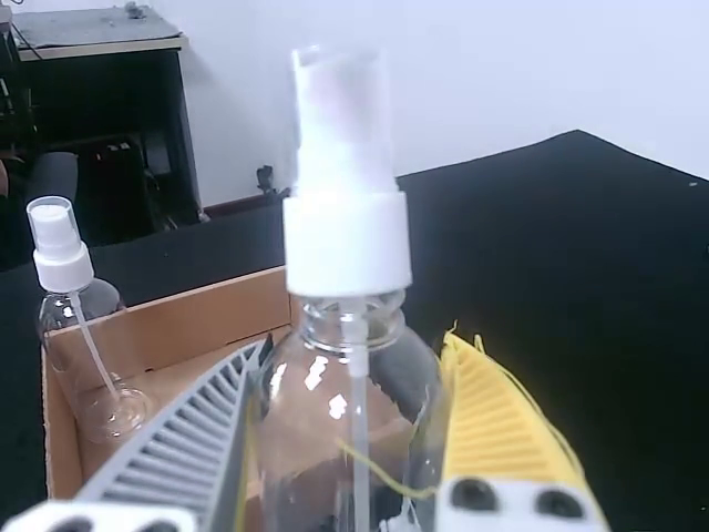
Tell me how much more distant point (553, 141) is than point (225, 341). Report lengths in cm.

~38.8 cm

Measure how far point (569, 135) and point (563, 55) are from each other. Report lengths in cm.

~11.6 cm

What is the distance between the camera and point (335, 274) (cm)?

~9.6 cm

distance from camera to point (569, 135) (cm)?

~75.5 cm

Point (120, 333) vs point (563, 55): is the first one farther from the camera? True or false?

false

